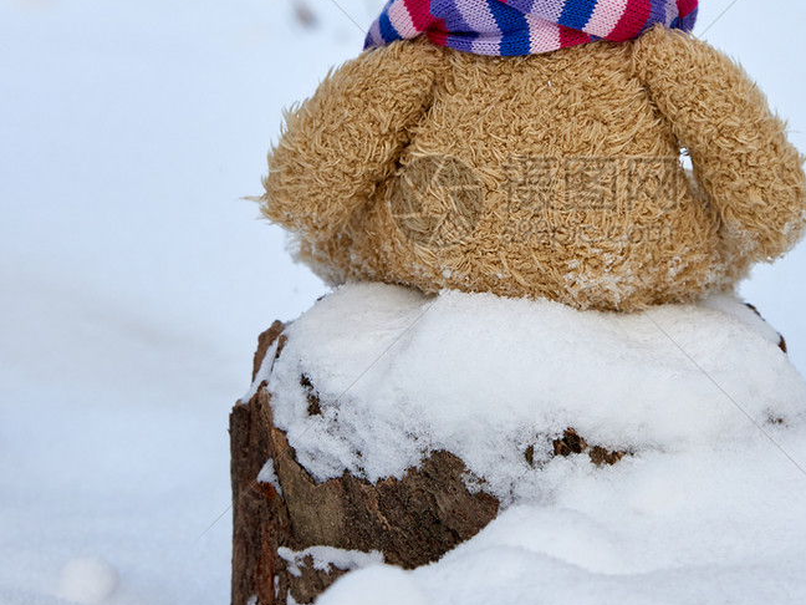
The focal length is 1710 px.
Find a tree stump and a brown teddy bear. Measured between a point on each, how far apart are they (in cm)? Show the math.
Tree stump: pixel (328, 511), depth: about 96.6 cm
Brown teddy bear: pixel (541, 74), depth: about 97.2 cm
Difference in the image plane: about 27.5 cm
Depth difference = 97.2 - 96.6 = 0.6 cm
Distance = sqrt(difference in the image plane^2 + depth difference^2) = sqrt(27.5^2 + 0.6^2) = 27.5 cm
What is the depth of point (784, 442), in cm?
94.2
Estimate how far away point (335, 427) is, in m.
0.961
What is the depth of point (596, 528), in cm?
87.4
